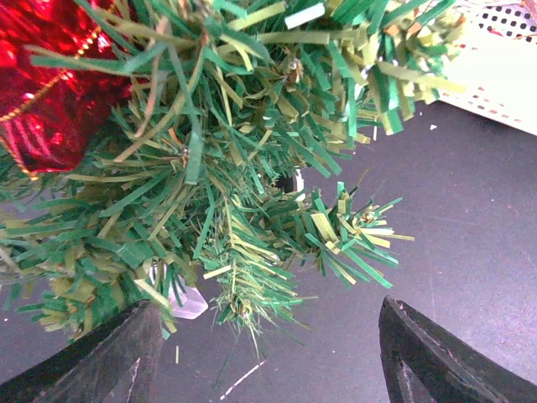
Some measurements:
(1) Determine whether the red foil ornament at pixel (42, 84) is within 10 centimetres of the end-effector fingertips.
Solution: Yes
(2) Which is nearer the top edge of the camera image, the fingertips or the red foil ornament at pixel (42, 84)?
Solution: The red foil ornament at pixel (42, 84)
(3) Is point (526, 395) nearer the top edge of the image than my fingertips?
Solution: No
